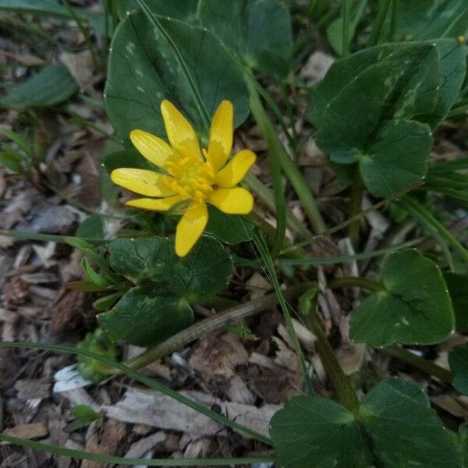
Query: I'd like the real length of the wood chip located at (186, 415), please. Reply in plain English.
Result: About 4.2 centimetres.
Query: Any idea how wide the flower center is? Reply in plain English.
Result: Something like 1.2 centimetres.
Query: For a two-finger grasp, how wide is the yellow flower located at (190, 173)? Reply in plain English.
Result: About 2.8 centimetres, judging by the image.
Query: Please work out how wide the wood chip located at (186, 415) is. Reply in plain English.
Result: Looks like 1.0 centimetres.
